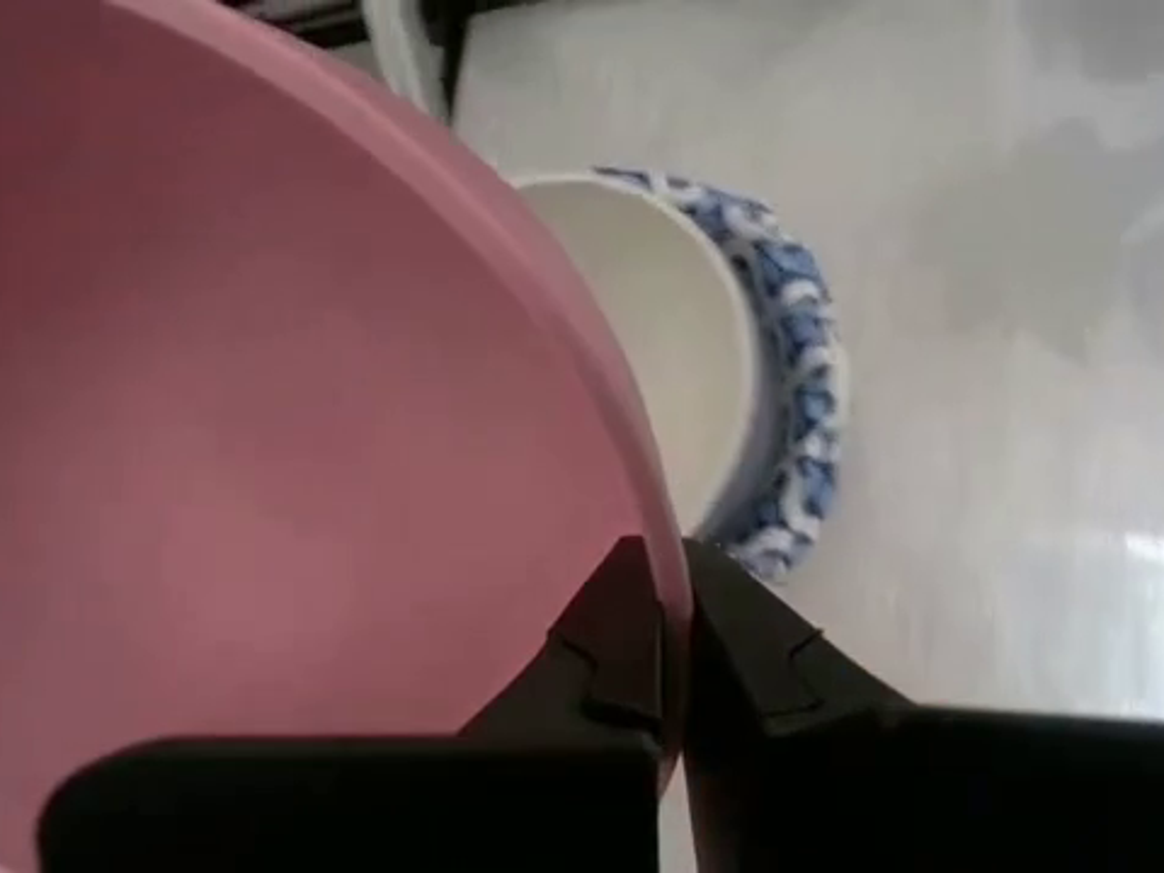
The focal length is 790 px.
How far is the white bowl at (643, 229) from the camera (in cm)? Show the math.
Real size ~ 12.4 cm
Edge pixels: (598, 175), (751, 489)
Size in the image = sqrt((751 - 598)**2 + (489 - 175)**2) = 349 px
Distance from the camera = focal length * real size / size in the image = 790 * 12.4 / 349 = 28.1 cm
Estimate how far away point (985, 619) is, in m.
0.30
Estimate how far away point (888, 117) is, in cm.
36.4
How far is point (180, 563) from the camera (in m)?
0.14
